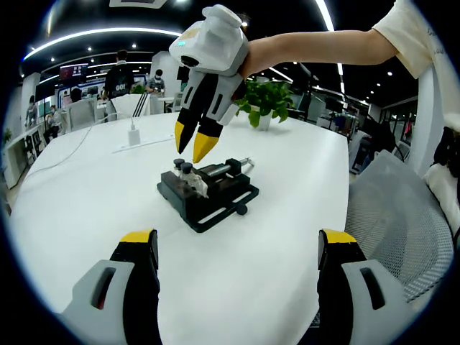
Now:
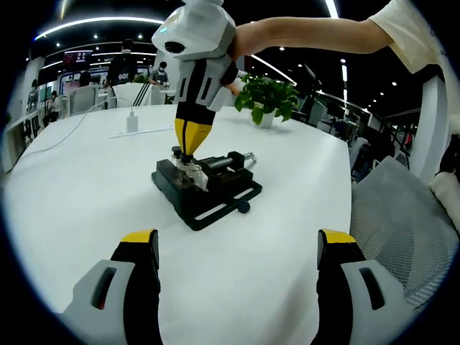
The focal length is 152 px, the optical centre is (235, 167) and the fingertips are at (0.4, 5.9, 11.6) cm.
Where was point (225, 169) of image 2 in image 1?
[224, 175]
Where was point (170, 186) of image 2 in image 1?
[175, 195]
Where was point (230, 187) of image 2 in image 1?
[229, 192]
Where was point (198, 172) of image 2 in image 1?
[198, 181]
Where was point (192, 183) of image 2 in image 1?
[194, 191]
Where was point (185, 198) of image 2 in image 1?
[189, 205]
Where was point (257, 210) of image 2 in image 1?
[255, 212]
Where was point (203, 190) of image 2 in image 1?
[204, 196]
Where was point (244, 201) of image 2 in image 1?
[242, 204]
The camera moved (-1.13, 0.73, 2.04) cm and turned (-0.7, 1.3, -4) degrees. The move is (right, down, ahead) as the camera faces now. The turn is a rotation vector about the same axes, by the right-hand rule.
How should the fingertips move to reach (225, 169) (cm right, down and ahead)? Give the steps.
Match in image 1: (224, 175)
Lens distortion: small
Corrected for the turn = (224, 175) rotated by (0.7, -1.3, 4) degrees = (220, 172)
Shift in x = 220 - 225 = -5 px, too small to triangulate
Depth by eye ~ 26.5 cm
Right of the camera = (x - centre x) * depth / focal length = (225 - 235) * 26.5 / 152 = -1.7 cm
Down from the camera = (y - centre y) * depth / focal length = (169 - 167) * 26.5 / 152 = 0.3 cm
Offset = (right, down, depth) - fingertips = (-1.7, 0.3, 26.5) - (0.4, 5.9, 11.6) = (-2.1, -5.6, 14.9) cm
Between the fingers? no
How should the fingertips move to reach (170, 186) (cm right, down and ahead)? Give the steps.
Match in image 1: (175, 195)
Lens distortion: small
Corrected for the turn = (175, 195) rotated by (0.7, -1.3, 4) degrees = (169, 189)
Shift in y = 189 - 186 = 3 px, too small to triangulate
Depth by eye ~ 17.8 cm
Right of the camera ~ -8.2 cm
Down from the camera ~ 2.4 cm
Offset = (right, down, depth) - fingertips = (-8.2, 2.4, 17.8) - (0.4, 5.9, 11.6) = (-8.6, -3.5, 6.2) cm
Between the fingers? no
